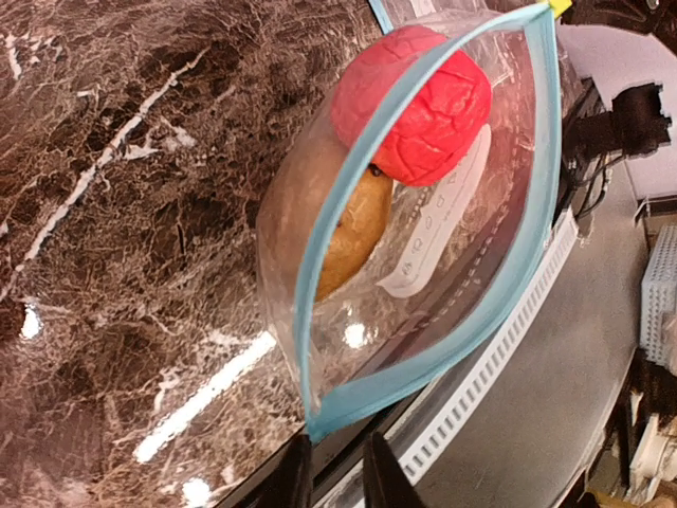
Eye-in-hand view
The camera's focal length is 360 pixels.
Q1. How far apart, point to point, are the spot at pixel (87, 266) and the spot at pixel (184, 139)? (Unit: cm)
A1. 9.5 centimeters

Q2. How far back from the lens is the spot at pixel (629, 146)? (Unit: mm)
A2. 336 millimeters

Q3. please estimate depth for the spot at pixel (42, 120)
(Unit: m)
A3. 0.160 meters

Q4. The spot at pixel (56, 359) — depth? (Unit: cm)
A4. 16.1 centimeters

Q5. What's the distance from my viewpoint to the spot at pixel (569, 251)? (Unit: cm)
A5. 39.1 centimeters

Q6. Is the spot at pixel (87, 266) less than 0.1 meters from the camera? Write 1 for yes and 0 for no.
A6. 0

